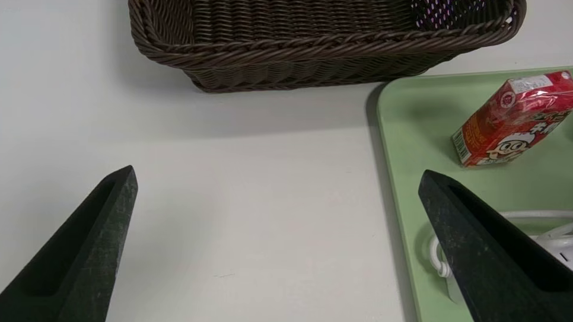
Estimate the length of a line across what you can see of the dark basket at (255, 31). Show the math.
Actual size ≈ 28.1 cm
Edges: (132, 33), (515, 33)
Apparent size = 515 - 132 = 383 px
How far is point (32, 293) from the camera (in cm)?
7.5
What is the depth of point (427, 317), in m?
0.299
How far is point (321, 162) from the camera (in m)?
0.352
